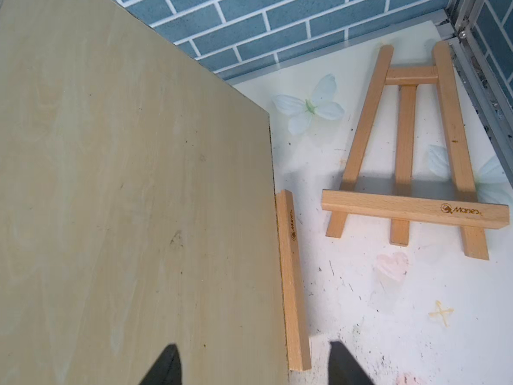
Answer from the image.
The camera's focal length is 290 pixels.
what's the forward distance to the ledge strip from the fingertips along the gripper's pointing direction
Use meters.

0.199

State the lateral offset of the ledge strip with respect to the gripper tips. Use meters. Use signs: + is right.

0.053

